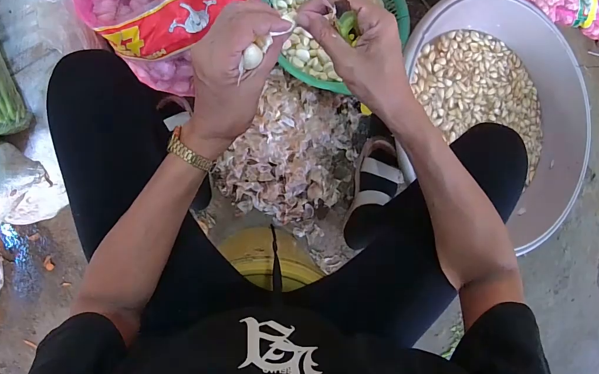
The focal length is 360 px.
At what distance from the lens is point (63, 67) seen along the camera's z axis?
0.314 m

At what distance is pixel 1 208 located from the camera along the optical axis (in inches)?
15.31

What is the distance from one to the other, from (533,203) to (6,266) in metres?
1.442

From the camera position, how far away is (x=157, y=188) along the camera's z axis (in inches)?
12.07

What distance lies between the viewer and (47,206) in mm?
573

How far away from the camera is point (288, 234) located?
0.823m

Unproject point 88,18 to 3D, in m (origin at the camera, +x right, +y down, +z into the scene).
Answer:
(-0.307, -0.246, 0.426)

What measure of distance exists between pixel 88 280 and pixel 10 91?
298mm

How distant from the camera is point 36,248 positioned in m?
0.762

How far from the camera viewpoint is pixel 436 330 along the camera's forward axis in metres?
0.430

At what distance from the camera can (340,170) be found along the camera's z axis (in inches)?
32.25

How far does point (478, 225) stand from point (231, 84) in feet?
0.863

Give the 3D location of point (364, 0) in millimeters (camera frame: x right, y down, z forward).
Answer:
(61, -158, 281)

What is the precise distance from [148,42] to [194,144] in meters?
0.269

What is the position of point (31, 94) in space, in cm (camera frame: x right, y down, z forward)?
(-39.9, -13.2, 42.1)

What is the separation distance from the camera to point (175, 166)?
12.19 inches
